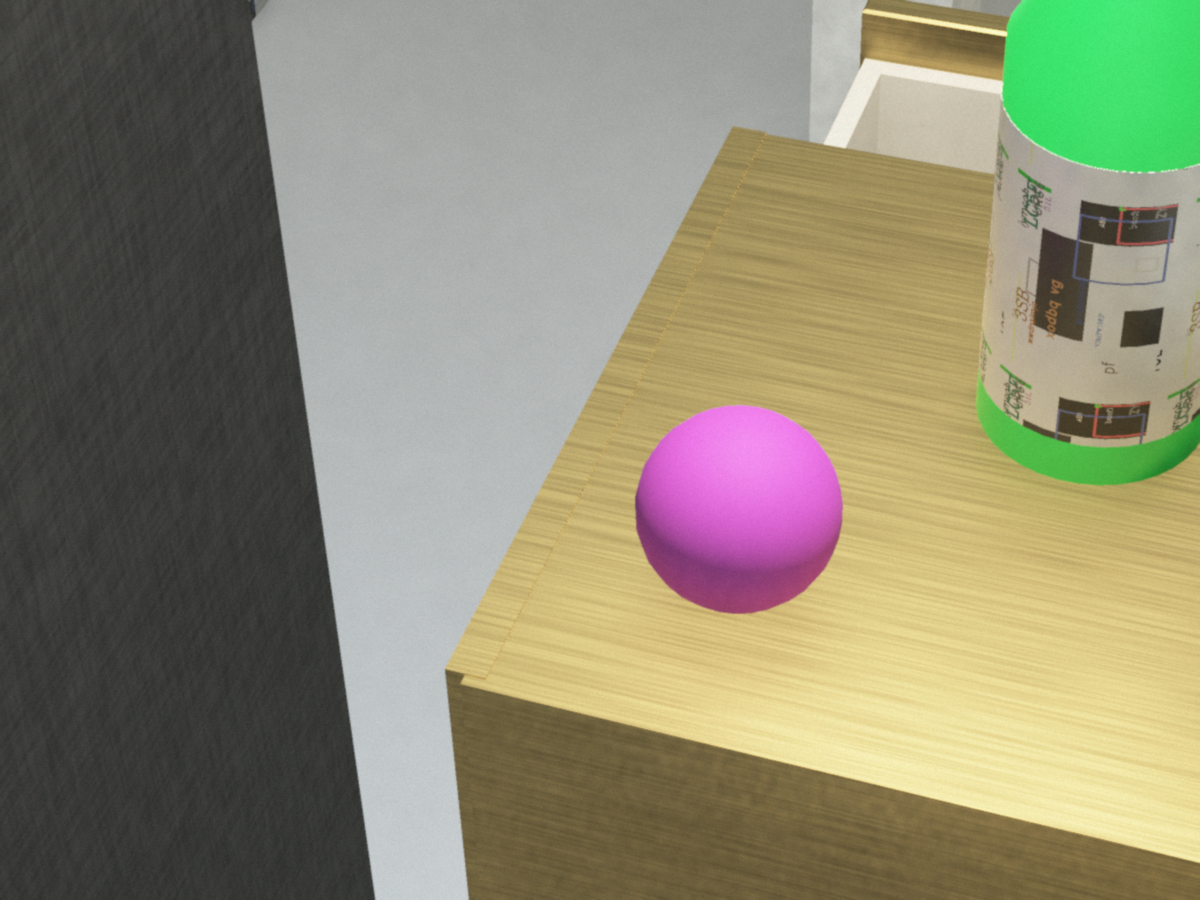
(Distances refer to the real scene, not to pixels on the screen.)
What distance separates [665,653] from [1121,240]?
16.6cm

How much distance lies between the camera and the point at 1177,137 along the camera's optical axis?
2.270 ft

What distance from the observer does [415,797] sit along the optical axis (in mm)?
2324

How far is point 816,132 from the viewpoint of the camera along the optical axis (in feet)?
9.794

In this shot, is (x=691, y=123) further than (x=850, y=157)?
Yes

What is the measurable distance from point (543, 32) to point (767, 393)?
8.013 feet

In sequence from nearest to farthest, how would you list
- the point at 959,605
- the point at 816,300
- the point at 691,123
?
the point at 959,605 → the point at 816,300 → the point at 691,123

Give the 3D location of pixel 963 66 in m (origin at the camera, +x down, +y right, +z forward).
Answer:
(-0.142, 0.134, 0.987)

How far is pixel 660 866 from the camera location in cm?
74.7

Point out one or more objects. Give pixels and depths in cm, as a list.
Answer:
- ball [738, 509]: 70.2 cm

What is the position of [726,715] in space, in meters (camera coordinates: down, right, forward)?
(0.071, 0.034, 0.713)

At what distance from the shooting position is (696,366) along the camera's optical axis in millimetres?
819

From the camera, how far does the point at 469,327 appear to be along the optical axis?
9.170 feet

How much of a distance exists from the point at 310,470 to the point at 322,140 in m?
1.414

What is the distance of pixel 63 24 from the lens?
1.271 m

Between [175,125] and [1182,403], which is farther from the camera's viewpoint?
[175,125]

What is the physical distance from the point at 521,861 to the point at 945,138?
36.4cm

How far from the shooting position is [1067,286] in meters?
0.730
